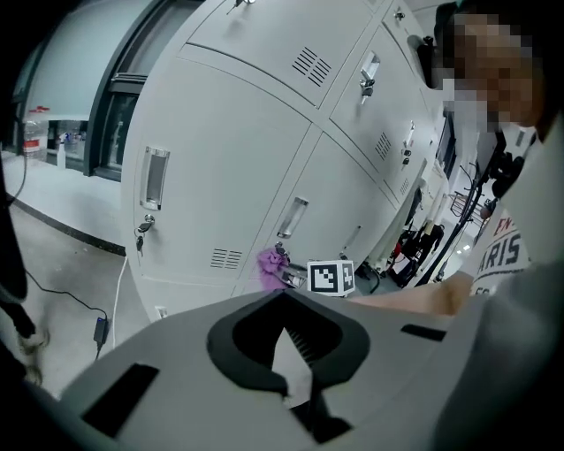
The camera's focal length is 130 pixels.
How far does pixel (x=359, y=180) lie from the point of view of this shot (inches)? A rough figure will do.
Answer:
13
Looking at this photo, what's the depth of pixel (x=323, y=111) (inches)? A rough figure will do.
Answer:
8
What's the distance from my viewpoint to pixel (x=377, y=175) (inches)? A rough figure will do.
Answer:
14
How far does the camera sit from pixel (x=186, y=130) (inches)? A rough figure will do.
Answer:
6
